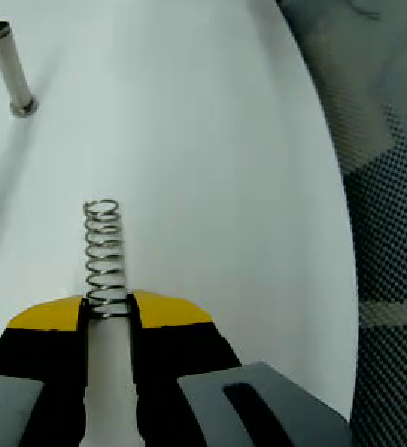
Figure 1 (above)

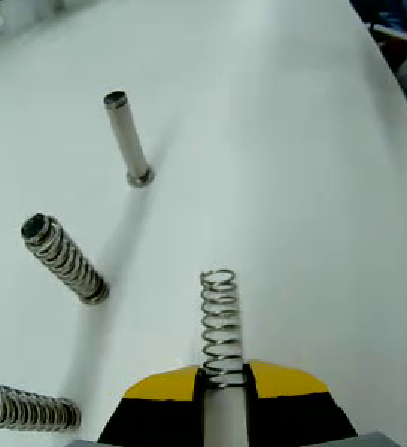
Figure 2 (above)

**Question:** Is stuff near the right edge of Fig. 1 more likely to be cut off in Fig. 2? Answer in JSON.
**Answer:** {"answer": "yes"}

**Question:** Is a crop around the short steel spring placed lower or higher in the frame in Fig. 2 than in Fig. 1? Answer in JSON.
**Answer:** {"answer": "lower"}

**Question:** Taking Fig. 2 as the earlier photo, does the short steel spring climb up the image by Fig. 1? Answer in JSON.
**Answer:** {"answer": "yes"}

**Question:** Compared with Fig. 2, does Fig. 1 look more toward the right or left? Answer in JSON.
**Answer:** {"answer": "right"}

